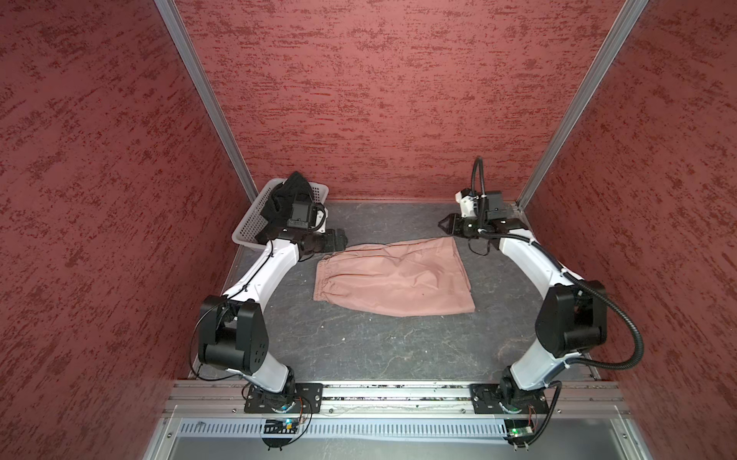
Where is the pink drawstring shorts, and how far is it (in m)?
(414, 277), 0.945 m
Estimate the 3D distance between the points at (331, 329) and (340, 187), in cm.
60.4
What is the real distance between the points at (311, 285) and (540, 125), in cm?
99.1
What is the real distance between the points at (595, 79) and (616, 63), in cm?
5.9
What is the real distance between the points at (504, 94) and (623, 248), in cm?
57.4
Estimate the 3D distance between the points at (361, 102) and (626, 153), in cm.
77.6
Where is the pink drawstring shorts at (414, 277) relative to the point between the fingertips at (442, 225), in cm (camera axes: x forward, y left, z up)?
3.6, 8.6, -17.7
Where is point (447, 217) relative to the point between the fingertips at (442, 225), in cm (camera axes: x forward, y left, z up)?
-6.9, -0.2, 2.4
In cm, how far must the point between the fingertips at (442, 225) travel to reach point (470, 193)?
14.6
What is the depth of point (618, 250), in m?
0.776
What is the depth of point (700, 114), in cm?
58.3
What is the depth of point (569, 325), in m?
0.474
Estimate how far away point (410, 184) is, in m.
1.198
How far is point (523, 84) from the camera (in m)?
0.878
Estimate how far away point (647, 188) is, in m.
0.696
